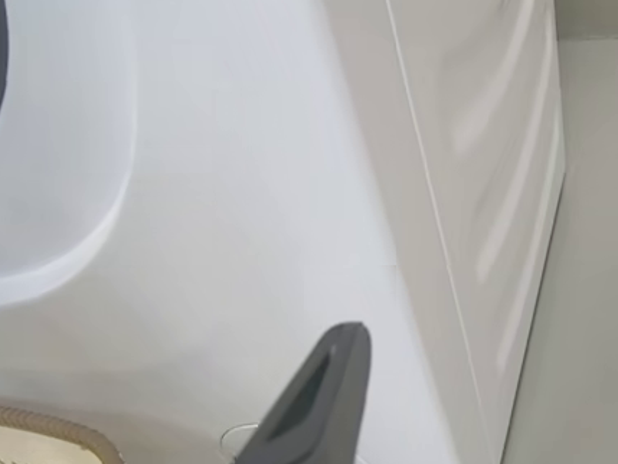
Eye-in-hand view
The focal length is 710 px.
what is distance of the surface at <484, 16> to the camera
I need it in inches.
15.4 inches
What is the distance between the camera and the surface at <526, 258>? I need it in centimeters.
53.9 centimeters
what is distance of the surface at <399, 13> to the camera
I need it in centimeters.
28.3 centimeters
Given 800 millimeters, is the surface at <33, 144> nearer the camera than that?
yes
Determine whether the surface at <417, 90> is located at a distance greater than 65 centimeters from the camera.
no
